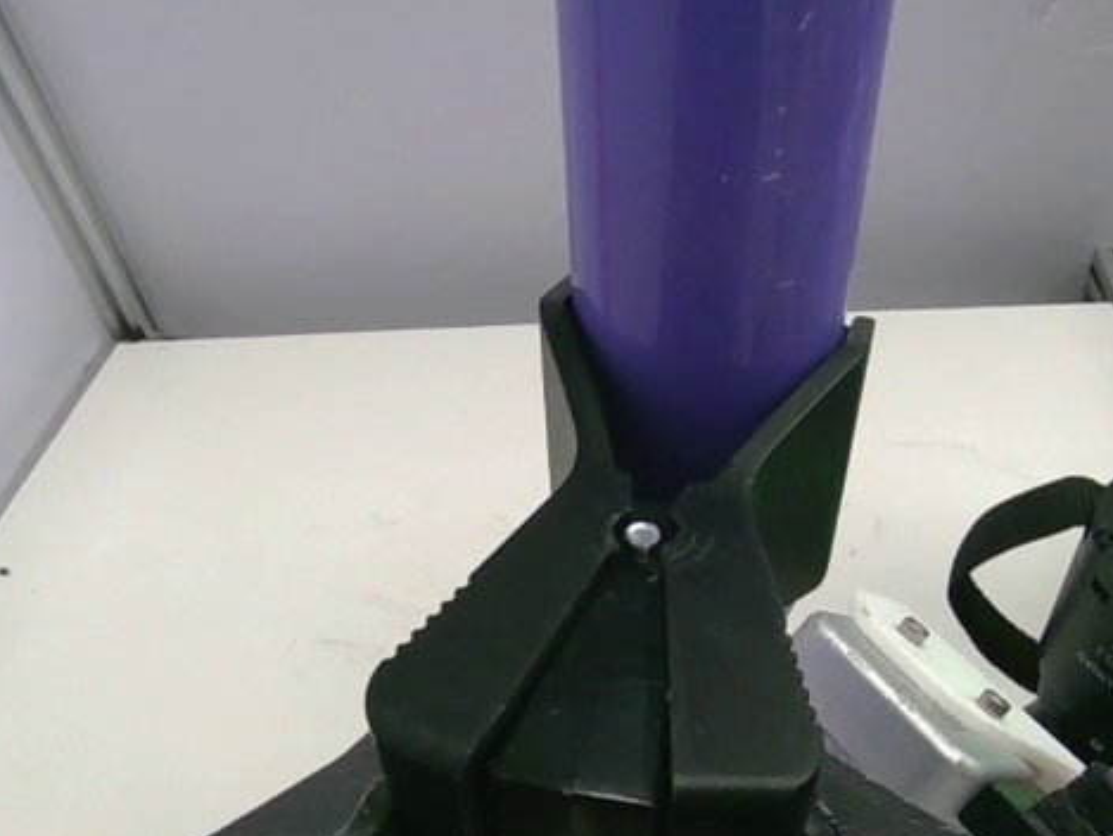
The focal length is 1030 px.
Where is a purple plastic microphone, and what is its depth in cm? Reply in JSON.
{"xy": [715, 81], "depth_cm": 10.1}
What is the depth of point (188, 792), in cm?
48.1
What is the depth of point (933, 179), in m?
0.680
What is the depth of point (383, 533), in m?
0.586
